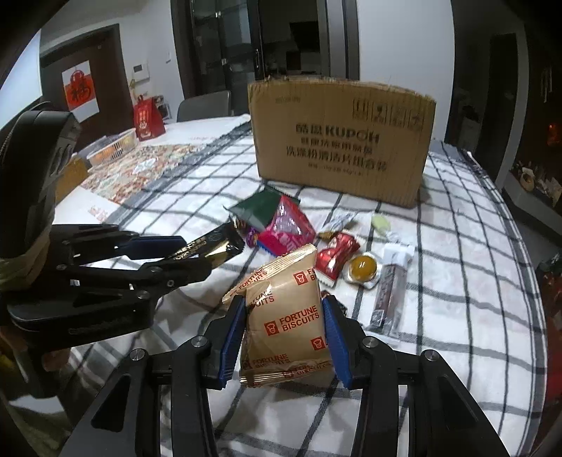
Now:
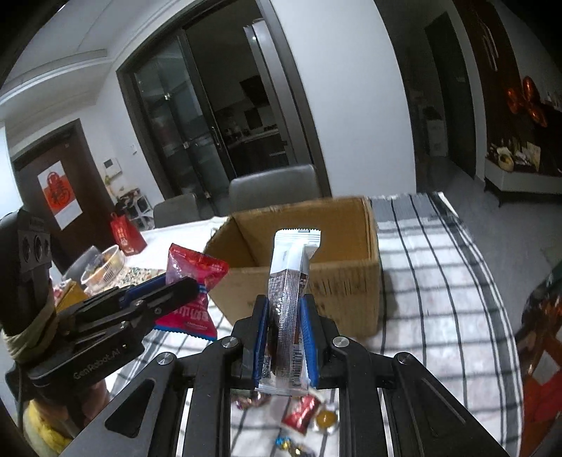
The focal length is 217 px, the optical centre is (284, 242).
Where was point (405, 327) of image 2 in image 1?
[439, 212]
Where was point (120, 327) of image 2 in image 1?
on the gripper
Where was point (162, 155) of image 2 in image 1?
[197, 70]
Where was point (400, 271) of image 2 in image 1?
[431, 177]
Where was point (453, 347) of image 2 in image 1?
[484, 247]
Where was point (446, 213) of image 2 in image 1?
[472, 164]
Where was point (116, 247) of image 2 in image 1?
[133, 130]
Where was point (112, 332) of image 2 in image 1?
on the gripper
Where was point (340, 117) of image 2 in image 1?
[386, 73]
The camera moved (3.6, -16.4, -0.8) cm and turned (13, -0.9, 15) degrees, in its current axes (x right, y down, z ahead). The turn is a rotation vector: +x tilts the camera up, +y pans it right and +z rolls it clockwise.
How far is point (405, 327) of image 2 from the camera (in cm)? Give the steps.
Match in image 1: (439, 212)
Lens distortion: too large to triangulate
Depth ≈ 26.3 cm
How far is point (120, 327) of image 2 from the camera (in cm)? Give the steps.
Match in image 1: it moves with the camera, so can't triangulate
Depth ≈ 8.2 cm
